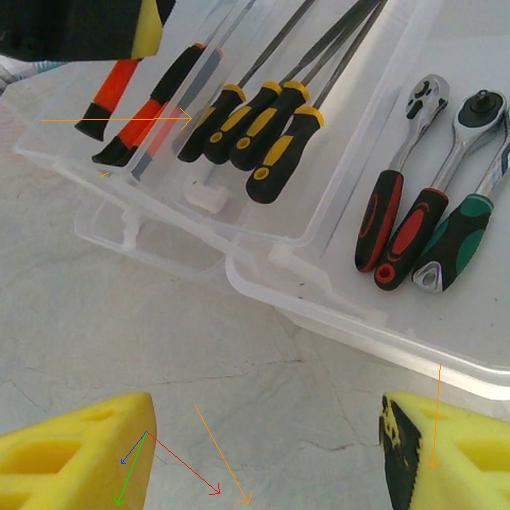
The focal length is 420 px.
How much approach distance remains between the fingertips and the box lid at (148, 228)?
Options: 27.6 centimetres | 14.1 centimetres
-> 27.6 centimetres
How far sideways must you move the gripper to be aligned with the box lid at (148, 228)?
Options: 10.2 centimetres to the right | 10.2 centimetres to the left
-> 10.2 centimetres to the left
